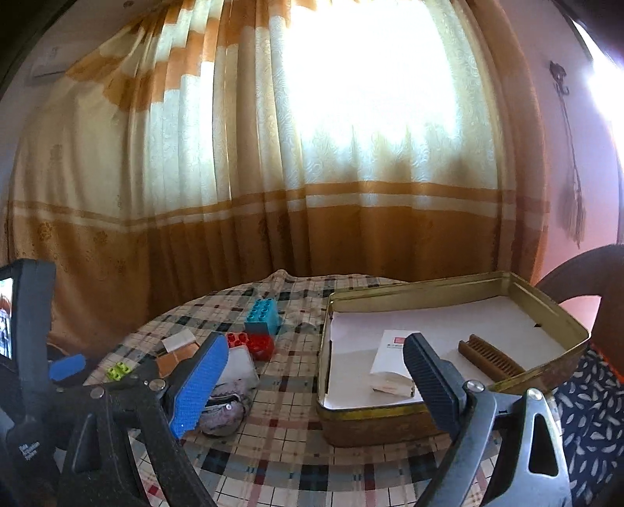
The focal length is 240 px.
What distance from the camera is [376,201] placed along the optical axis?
1.846 ft

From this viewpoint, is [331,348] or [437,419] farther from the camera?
[331,348]

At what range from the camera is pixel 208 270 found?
3.206ft

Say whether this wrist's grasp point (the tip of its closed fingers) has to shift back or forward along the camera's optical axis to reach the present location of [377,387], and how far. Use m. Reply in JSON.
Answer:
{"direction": "forward", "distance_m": 0.062}

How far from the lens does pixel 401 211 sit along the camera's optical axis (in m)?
0.573

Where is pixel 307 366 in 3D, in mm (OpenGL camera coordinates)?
(-8, -111, -257)

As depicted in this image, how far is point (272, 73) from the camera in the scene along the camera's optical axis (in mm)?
570

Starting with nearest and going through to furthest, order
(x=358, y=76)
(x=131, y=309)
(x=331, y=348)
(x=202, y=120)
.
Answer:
(x=331, y=348), (x=358, y=76), (x=202, y=120), (x=131, y=309)

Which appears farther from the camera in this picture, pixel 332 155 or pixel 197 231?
pixel 197 231

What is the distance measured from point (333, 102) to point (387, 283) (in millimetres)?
503

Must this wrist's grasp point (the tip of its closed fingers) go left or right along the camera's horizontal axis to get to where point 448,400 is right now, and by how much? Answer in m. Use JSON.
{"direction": "right", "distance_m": 0.046}

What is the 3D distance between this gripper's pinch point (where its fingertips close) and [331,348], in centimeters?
15.6

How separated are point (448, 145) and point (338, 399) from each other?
2.037 ft

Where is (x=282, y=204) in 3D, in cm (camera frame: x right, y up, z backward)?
(-10.0, 20.0, -72.1)

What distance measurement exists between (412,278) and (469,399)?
22.44 inches

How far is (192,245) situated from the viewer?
0.952 m

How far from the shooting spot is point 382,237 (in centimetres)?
59.4

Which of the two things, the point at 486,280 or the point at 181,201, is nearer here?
the point at 486,280

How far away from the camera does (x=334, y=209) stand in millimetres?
641

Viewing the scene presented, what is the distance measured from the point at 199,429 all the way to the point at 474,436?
224 mm

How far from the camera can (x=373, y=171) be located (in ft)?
1.776

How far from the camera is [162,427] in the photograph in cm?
4.8

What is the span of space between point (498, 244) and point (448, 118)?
34.6 cm

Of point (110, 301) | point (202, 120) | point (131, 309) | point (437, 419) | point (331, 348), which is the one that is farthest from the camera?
point (131, 309)

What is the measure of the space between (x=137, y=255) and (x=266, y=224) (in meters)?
0.821

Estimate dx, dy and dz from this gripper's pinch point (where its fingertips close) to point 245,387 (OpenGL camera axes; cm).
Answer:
(-6.6, -7.6, -7.2)

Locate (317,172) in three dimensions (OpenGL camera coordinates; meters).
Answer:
(0.008, 0.261, -0.610)
